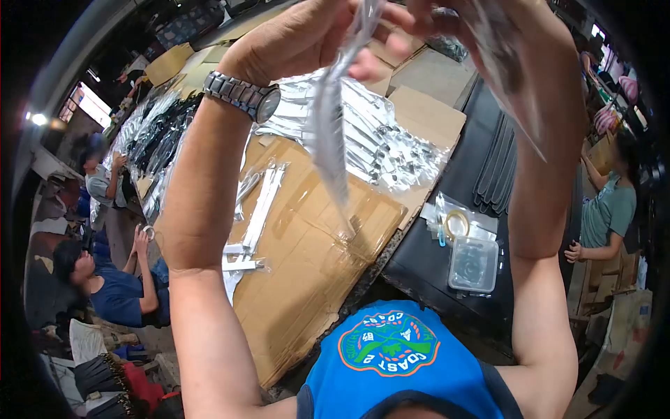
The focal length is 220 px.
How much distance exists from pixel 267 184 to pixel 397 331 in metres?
0.641

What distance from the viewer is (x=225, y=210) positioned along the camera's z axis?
0.206 meters

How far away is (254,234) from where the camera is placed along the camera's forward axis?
701mm

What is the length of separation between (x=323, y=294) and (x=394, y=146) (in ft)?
1.729

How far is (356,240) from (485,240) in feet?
1.437

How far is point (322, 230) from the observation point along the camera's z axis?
664 millimetres

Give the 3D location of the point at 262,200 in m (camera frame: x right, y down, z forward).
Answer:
(-0.272, -0.067, 0.732)

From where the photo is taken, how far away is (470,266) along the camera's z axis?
56.4 centimetres

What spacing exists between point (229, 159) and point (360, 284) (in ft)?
1.755

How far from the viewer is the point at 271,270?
64.8cm

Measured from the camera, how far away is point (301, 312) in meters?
0.598

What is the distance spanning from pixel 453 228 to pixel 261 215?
0.655m

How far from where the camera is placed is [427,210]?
66.7 cm

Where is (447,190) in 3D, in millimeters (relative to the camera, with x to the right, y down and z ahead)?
(375, -98, 669)

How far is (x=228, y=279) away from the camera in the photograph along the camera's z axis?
2.134ft

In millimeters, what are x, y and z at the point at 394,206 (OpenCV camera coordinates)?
(172, -42, 653)

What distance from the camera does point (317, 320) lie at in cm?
59.1
